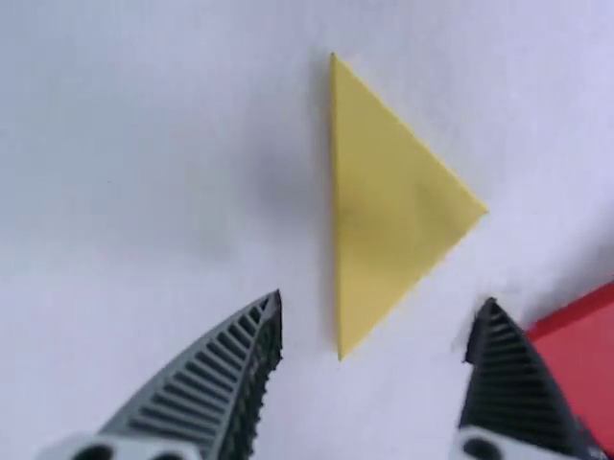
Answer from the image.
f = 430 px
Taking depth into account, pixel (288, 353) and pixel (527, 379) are eight centimetres apart.
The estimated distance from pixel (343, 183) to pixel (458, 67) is five centimetres.
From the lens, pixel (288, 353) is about fifteen centimetres away.
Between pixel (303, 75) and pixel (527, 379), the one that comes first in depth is pixel (527, 379).
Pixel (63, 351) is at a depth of fifteen centimetres.
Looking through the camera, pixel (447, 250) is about fifteen centimetres away.
